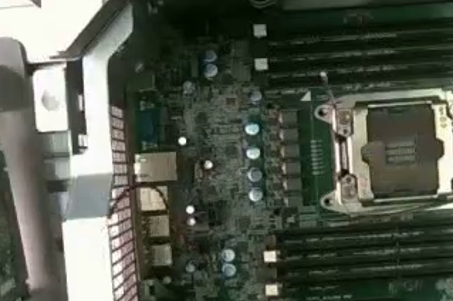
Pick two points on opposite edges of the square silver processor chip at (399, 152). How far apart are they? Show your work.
Real size: about 7.0 cm
Endpoints: (396, 92), (403, 204)
Size in pixels = sqrt((403 - 396)^2 + (204 - 92)^2) = 112 px
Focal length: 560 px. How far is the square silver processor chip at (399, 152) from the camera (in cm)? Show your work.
Depth = focal length * real size / size in pixels = 560 * 7.0 / 112 = 35.0 cm
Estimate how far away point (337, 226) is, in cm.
35.3
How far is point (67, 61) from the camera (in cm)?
21.9
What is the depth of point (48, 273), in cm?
36.7
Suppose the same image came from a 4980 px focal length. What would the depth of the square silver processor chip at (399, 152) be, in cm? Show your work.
Depth = focal length * real size / size in pixels = 4980 * 7.0 / 112 = 311.2 cm
